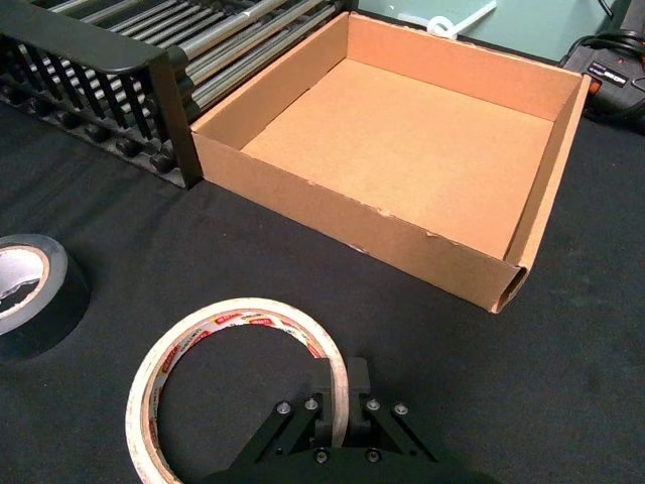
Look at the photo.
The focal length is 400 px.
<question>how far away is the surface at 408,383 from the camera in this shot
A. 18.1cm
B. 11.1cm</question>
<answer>A.</answer>
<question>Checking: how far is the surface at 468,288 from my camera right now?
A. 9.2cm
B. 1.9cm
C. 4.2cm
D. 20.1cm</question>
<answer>D.</answer>
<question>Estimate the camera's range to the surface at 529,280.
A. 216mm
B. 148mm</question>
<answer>A.</answer>
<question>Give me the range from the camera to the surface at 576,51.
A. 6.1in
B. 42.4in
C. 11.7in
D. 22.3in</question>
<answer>C.</answer>
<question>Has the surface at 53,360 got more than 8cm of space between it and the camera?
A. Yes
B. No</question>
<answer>A.</answer>
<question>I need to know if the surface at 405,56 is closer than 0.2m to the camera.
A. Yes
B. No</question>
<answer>B.</answer>
